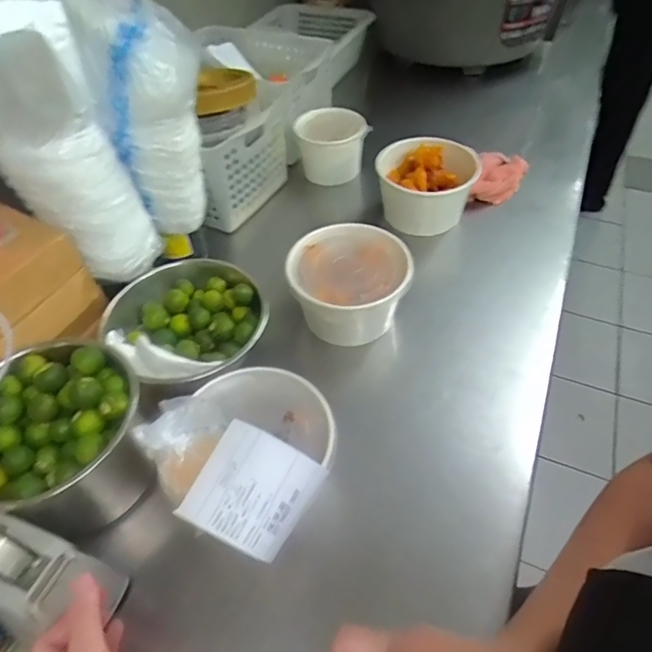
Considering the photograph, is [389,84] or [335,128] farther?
[389,84]

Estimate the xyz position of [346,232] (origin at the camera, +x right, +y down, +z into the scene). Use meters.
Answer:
(0.024, -0.112, 0.568)

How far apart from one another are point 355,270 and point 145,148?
0.826 ft

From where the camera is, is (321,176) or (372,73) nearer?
(321,176)

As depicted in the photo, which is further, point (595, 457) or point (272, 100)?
point (595, 457)

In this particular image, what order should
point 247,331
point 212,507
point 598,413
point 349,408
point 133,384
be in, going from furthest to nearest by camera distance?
point 598,413, point 349,408, point 247,331, point 133,384, point 212,507

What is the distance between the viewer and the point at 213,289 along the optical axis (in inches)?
21.49

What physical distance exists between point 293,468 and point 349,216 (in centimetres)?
57.0

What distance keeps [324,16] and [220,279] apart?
0.846 metres

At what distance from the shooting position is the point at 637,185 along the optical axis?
224.2 cm

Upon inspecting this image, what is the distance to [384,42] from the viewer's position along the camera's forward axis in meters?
1.067

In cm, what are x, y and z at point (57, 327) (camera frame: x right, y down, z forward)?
(-28.0, 0.1, 49.8)

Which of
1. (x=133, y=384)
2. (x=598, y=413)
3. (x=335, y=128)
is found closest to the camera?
(x=133, y=384)

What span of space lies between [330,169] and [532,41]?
1.879 feet

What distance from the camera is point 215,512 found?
0.333 metres

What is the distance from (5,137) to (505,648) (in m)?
0.533

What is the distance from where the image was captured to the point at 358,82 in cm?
118.9

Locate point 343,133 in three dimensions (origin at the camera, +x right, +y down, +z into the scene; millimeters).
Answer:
(27, -300, 742)

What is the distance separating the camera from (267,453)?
14.08 inches

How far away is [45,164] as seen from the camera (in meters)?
0.435

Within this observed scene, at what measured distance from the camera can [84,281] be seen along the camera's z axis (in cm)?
50.0

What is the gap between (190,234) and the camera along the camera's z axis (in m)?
0.609

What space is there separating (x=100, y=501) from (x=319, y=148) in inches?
21.41
